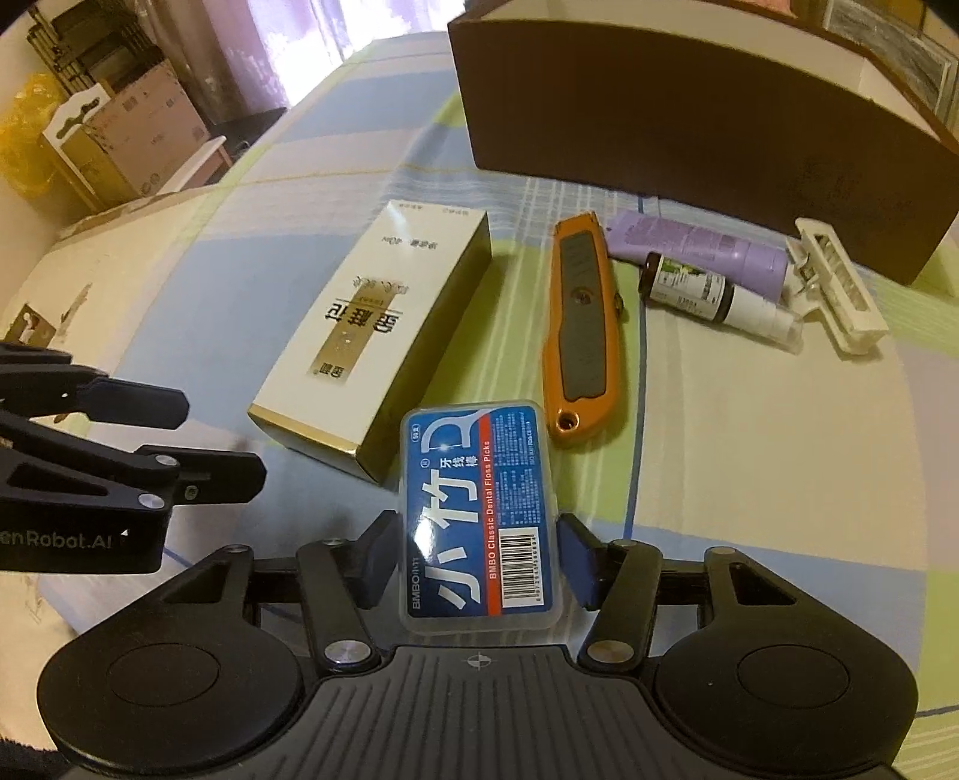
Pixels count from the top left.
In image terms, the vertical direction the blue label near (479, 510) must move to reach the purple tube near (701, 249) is up.
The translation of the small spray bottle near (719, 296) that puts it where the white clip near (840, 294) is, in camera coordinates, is 7.5 cm to the right, 0.7 cm up and 1.6 cm back.
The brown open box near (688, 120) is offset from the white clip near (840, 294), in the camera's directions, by 7.2 cm to the left, 10.4 cm up and 2.0 cm forward.
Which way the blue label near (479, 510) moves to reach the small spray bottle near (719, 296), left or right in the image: right.
